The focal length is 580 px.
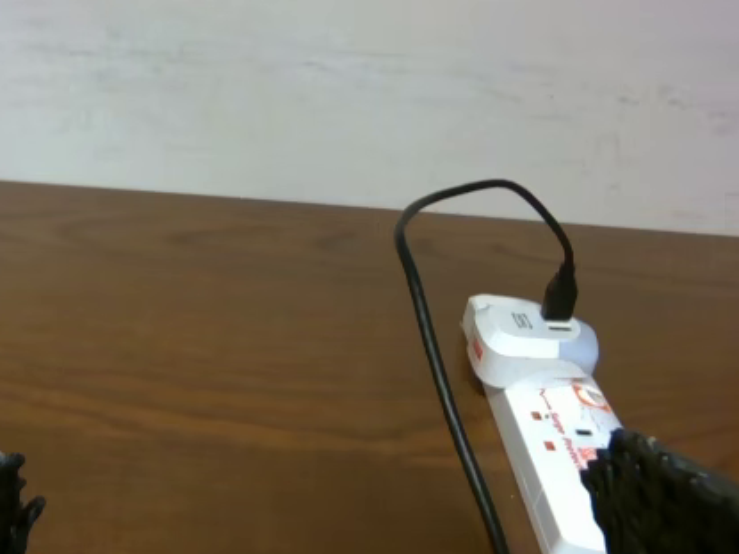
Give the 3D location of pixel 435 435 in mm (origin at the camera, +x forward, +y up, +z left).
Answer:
(341, -92, -37)

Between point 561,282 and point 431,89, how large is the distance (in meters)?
0.299

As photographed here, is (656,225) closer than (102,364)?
No

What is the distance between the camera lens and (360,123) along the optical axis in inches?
23.18

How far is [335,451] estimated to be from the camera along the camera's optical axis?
0.318m

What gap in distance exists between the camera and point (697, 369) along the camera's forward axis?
439mm

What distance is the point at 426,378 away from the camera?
385 mm

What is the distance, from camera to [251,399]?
0.344 metres

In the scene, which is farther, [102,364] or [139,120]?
[139,120]

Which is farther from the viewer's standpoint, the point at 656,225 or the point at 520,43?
the point at 656,225

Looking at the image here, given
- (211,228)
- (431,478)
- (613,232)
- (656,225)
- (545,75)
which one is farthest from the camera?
(656,225)

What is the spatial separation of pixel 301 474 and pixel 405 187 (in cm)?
38.9

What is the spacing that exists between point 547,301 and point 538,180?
30.9 cm

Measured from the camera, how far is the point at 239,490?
28.6 cm

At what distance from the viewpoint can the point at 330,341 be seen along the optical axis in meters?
0.407

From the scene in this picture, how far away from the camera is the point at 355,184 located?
0.620 m

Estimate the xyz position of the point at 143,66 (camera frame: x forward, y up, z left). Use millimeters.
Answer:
(536, 203, 218)

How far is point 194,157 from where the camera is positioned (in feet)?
1.927

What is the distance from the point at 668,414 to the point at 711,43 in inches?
14.75

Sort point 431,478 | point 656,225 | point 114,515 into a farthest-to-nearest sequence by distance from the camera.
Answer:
point 656,225
point 431,478
point 114,515

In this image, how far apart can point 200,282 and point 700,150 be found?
515mm

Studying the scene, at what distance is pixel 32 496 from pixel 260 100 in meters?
0.419

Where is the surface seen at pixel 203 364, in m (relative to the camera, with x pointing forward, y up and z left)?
(0.368, -0.057, 0.109)
